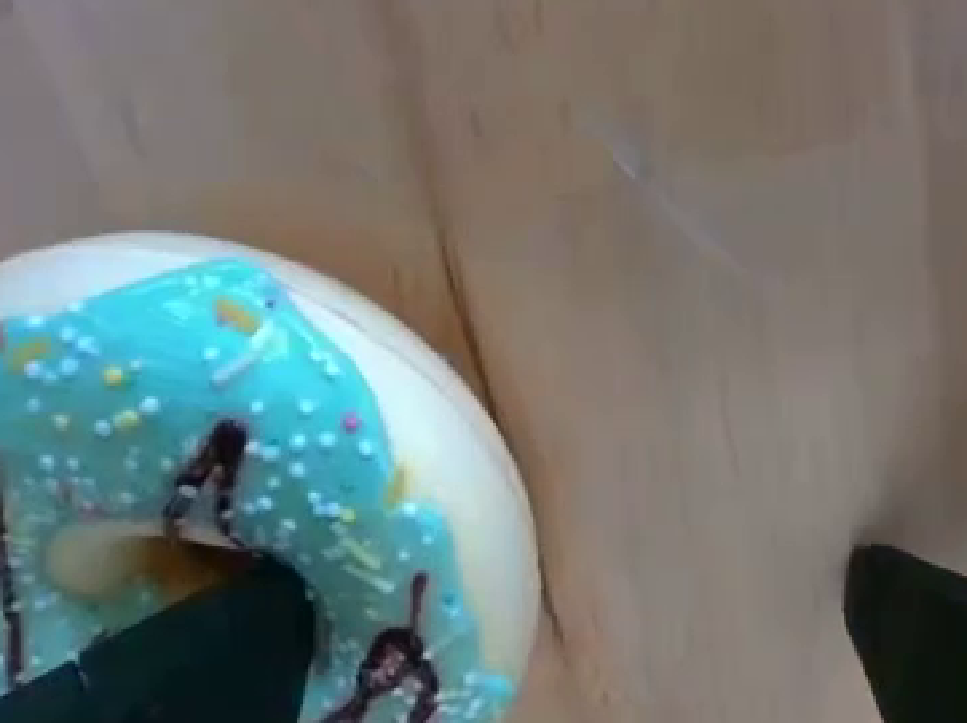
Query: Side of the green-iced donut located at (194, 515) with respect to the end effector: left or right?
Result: left
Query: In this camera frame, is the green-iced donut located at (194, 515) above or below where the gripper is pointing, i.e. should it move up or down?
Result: up
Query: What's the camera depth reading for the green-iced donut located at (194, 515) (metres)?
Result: 0.085 metres
